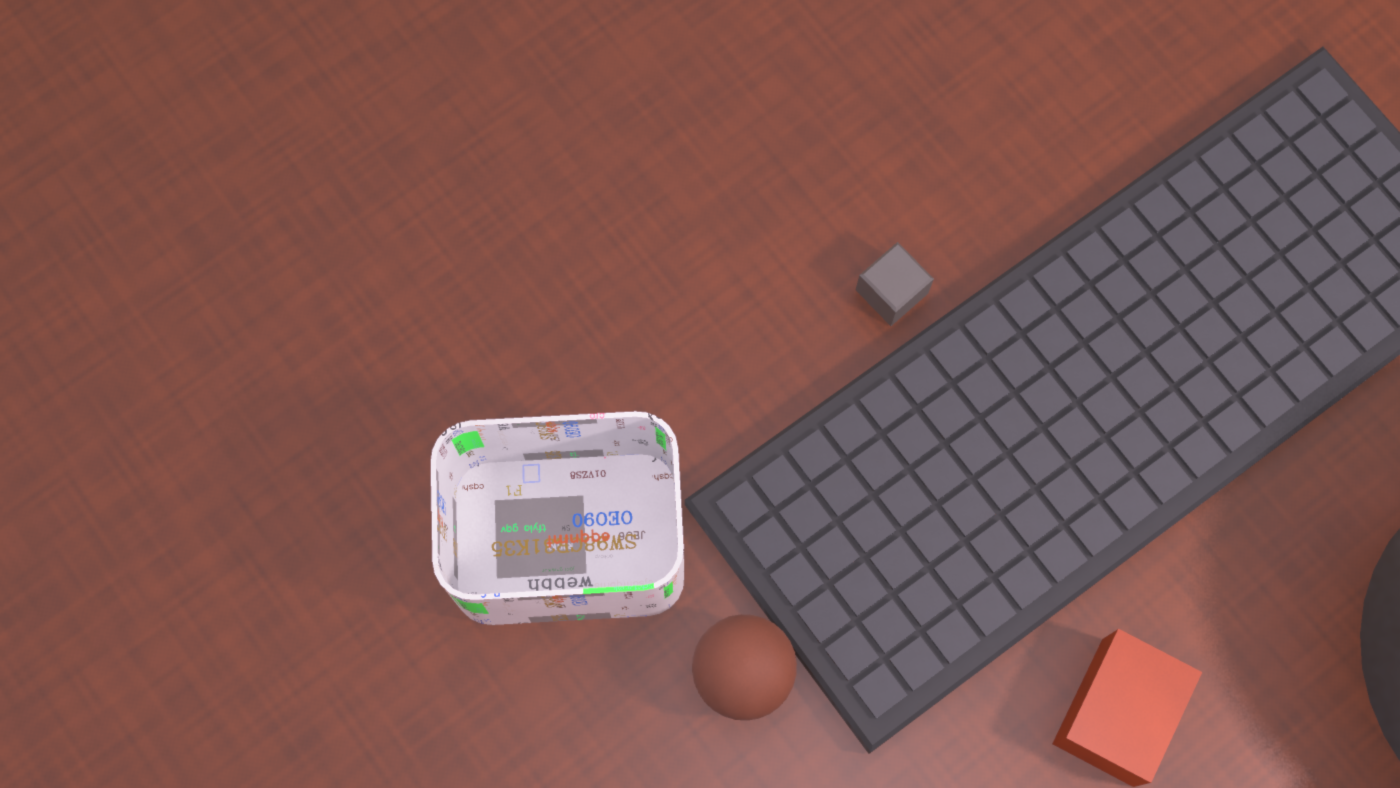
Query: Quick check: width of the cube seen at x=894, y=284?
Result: 2.8 centimeters
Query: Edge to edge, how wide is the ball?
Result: 4.2 centimeters
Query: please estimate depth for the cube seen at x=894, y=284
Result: 79.1 centimeters
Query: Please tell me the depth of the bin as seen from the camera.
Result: 78.3 centimeters
